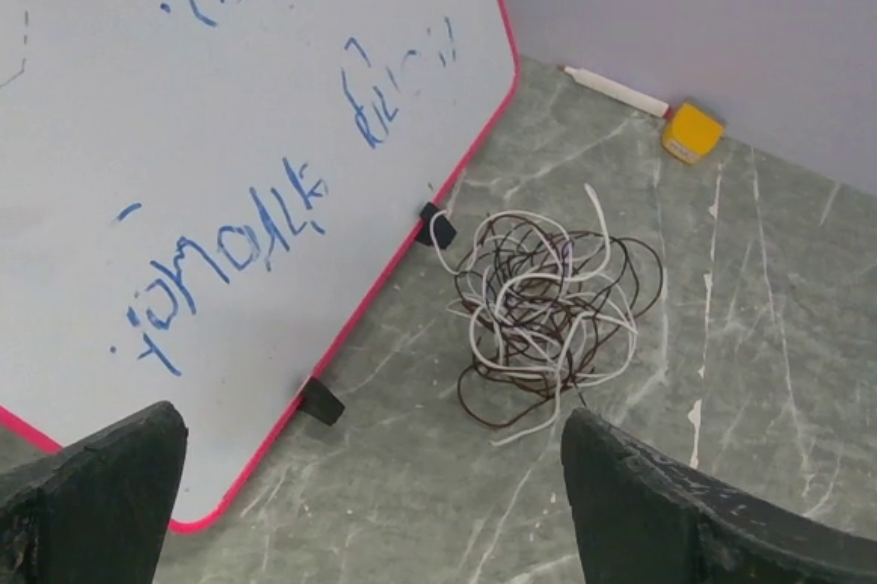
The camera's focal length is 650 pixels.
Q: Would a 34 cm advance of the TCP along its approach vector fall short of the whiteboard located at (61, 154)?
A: no
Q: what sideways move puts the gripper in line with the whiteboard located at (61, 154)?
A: left by 12.9 cm
